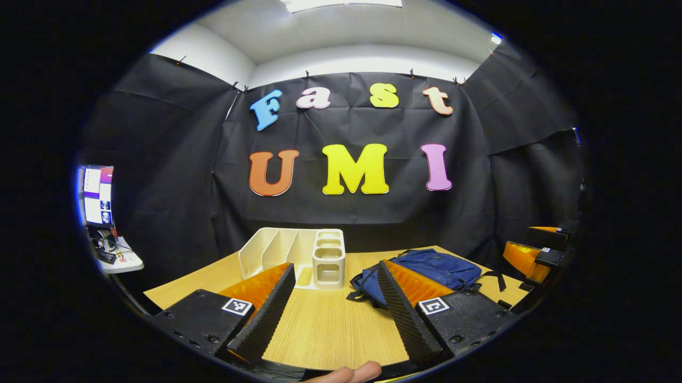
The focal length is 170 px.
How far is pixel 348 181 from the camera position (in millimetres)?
874

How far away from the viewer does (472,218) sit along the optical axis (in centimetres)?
63.7

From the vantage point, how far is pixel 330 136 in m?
0.901

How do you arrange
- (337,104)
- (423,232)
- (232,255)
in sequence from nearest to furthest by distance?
(232,255), (423,232), (337,104)

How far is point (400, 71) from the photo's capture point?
3.072ft

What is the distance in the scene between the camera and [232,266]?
51.5 cm

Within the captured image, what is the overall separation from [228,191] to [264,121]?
0.556 meters

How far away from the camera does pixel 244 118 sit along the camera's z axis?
926 mm

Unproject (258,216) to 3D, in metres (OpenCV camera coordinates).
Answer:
(-0.453, 0.141, 0.848)

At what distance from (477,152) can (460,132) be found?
167 mm

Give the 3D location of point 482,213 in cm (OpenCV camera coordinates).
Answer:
(70.9, 11.2, 61.0)

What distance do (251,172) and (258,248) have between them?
20.67 inches

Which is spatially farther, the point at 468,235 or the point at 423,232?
the point at 423,232

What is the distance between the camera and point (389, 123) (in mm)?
887

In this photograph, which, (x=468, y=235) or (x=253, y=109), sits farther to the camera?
(x=253, y=109)

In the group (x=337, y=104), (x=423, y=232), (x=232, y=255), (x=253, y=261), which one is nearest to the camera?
(x=253, y=261)

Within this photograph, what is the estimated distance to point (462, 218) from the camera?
2.241ft

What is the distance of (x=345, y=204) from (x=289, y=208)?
29.5 centimetres

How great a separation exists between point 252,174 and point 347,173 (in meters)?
0.544

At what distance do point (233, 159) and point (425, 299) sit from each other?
1.112 meters

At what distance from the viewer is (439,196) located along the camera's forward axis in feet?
2.530

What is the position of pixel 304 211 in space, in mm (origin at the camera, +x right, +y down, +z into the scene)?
(-184, 107, 855)

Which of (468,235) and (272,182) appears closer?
(468,235)
